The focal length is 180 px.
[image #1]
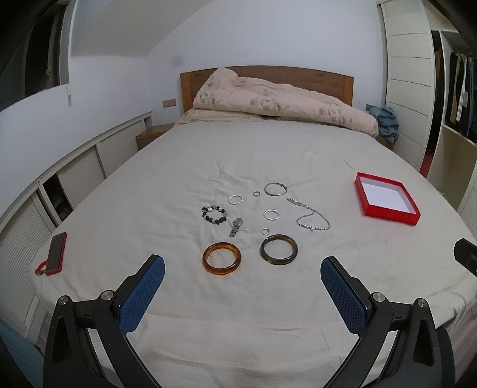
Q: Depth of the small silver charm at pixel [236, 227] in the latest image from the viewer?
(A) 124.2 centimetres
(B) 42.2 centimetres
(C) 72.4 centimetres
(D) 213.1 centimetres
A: (B) 42.2 centimetres
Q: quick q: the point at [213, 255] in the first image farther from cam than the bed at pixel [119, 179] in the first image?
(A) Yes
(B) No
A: (B) No
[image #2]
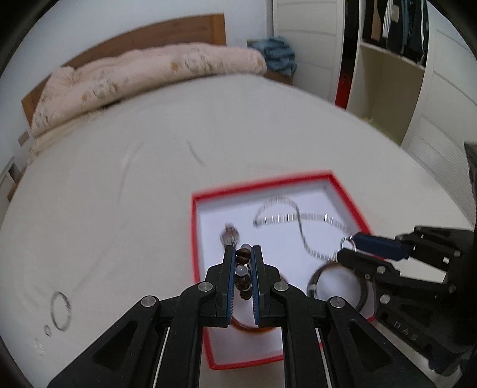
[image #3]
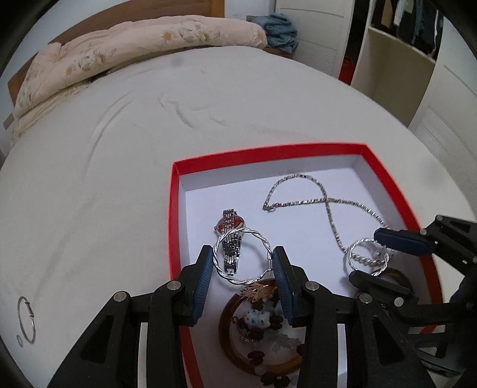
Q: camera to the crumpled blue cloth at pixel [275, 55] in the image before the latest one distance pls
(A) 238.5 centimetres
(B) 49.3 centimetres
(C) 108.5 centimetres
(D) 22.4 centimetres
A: (C) 108.5 centimetres
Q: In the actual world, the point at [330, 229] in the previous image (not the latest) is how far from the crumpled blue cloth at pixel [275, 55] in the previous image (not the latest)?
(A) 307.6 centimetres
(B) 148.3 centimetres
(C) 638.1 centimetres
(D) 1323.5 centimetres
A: (B) 148.3 centimetres
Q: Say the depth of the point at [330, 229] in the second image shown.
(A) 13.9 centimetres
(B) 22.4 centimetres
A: (B) 22.4 centimetres
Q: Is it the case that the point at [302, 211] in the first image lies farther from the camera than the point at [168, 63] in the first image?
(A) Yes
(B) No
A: (B) No
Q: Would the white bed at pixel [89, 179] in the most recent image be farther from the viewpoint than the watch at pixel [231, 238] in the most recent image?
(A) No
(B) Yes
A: (B) Yes
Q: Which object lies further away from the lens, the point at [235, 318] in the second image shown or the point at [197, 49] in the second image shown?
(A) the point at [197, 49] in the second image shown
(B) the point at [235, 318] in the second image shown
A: (A) the point at [197, 49] in the second image shown
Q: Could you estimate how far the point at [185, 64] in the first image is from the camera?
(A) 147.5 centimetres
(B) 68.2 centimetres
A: (A) 147.5 centimetres
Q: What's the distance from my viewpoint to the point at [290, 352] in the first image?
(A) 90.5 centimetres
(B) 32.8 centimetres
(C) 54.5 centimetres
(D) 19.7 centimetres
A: (D) 19.7 centimetres
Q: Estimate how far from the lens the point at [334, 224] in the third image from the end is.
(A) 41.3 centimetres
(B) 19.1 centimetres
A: (A) 41.3 centimetres
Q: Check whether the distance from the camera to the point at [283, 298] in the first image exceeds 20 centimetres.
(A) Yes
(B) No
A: (A) Yes
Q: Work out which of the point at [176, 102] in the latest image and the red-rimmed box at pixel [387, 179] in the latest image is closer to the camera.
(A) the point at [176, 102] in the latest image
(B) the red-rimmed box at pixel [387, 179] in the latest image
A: (B) the red-rimmed box at pixel [387, 179] in the latest image
